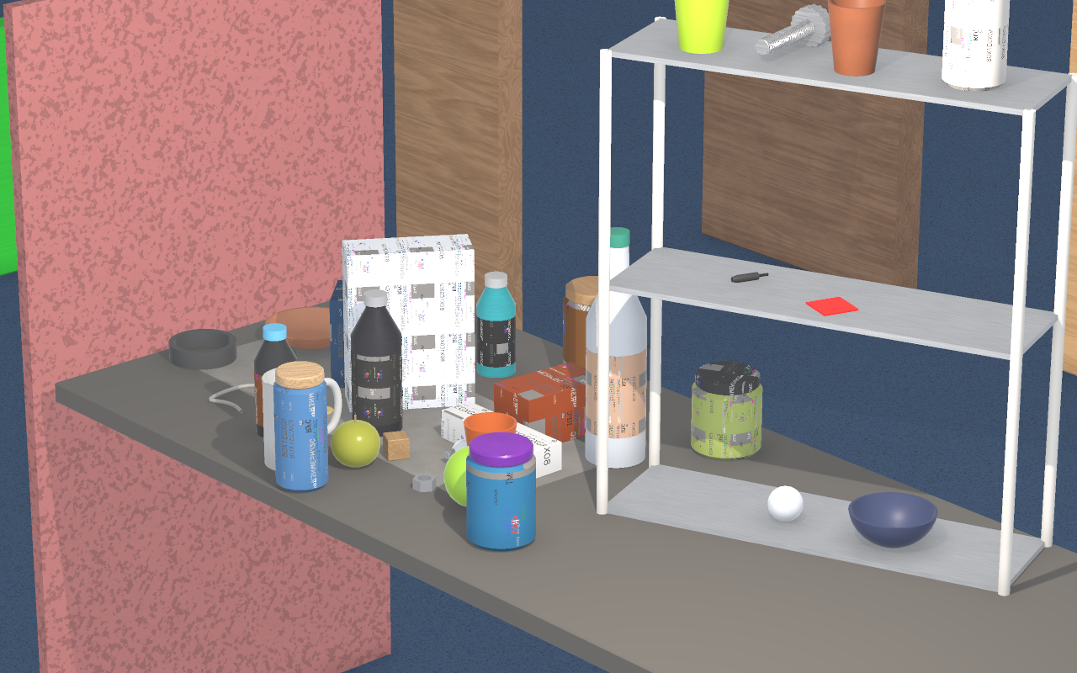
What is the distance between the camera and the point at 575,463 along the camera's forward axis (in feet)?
14.63

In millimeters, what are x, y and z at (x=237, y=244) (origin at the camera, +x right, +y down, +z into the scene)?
(-416, -128, 4915)

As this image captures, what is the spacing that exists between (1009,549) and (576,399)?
67.6cm

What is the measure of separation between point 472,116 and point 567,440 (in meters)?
1.55

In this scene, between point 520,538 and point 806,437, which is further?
point 806,437

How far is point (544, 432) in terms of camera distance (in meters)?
4.50

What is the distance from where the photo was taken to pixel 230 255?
16.112ft

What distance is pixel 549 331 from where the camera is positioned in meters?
6.59

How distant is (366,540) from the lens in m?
4.27

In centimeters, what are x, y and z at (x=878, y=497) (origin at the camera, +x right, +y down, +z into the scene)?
(40.7, 19.3, 426.1)

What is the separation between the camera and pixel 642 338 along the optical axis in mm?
4400

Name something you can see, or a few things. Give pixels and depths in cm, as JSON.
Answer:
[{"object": "nut", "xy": [424, 483], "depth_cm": 437.2}]

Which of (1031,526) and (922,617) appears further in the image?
(1031,526)

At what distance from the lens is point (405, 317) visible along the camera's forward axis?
4.58 metres

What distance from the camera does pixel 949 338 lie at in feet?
13.28

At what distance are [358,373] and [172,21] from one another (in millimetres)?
576

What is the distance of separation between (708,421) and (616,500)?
0.19 m

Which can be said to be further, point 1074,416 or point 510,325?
point 1074,416
